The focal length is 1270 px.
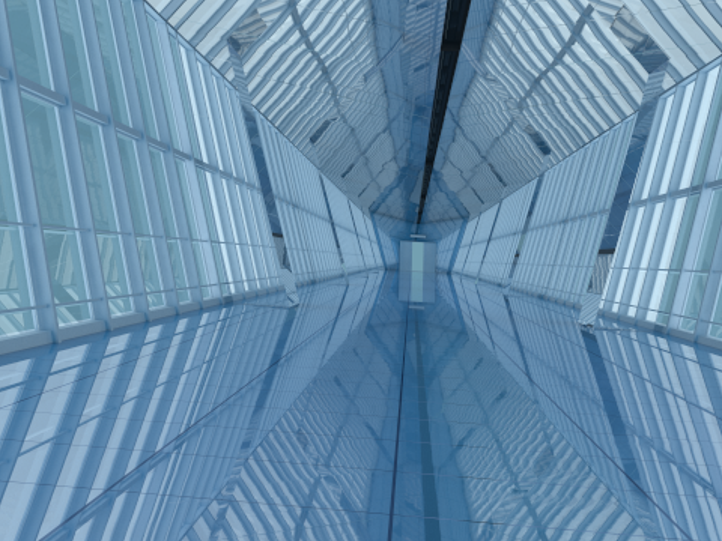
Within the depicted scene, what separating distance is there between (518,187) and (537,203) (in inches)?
756

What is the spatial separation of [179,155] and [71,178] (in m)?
7.05

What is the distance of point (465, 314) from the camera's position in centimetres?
2367

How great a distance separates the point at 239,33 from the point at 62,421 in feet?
48.2

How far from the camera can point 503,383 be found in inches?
414

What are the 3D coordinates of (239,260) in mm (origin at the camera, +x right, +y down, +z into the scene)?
(-1982, -159, 21957)

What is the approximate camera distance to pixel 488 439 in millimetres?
7206

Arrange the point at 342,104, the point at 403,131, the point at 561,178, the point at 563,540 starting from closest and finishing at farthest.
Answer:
the point at 563,540 < the point at 342,104 < the point at 403,131 < the point at 561,178

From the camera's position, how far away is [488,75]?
2050cm

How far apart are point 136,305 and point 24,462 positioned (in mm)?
10045

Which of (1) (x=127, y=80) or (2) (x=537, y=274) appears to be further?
(2) (x=537, y=274)

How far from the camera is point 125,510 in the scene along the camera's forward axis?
4699 millimetres

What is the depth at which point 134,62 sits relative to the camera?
3256 cm

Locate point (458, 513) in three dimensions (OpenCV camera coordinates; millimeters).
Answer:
(332, 803, 5115)

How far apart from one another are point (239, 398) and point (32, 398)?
130 centimetres

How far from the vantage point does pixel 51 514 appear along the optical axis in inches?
178

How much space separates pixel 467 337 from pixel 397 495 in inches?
443

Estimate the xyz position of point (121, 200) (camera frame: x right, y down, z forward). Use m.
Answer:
(-2.82, -0.77, 15.48)

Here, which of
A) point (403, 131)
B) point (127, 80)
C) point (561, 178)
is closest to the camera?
point (127, 80)

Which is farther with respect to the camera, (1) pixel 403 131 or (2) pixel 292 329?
(1) pixel 403 131

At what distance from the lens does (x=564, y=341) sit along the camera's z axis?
17053 mm

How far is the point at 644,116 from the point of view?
22.7 m

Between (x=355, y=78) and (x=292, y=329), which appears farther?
(x=355, y=78)
